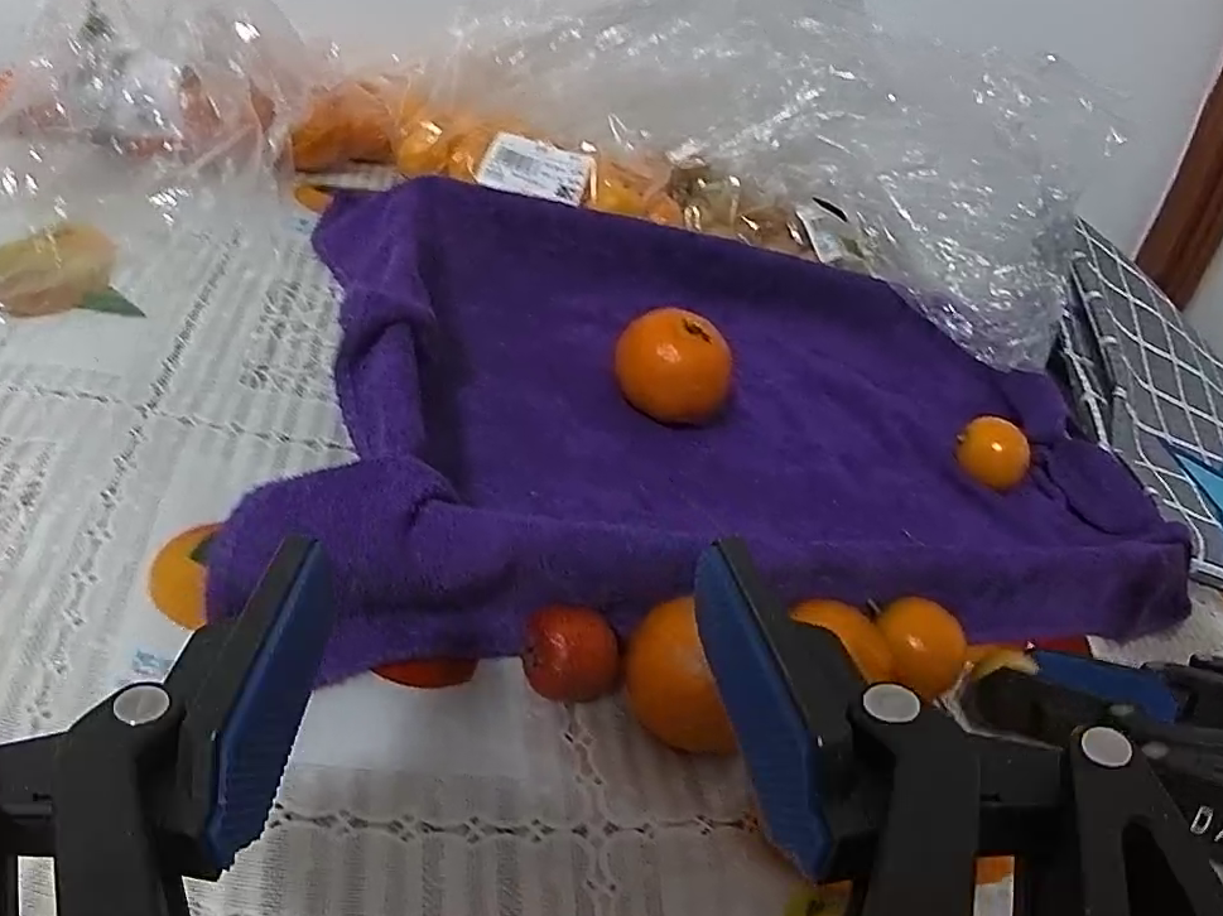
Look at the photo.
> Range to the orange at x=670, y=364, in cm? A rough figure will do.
The orange at x=670, y=364 sits about 27 cm away.
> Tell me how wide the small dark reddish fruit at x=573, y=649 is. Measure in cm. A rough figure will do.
That'd be about 2 cm.
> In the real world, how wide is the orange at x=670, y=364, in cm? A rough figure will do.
I'd estimate 4 cm.
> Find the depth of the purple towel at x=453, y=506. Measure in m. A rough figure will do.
It's about 0.17 m away.
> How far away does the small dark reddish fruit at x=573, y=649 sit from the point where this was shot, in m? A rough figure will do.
Maybe 0.17 m.
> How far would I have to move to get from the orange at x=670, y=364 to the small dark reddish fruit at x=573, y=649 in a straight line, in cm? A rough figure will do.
Roughly 12 cm.
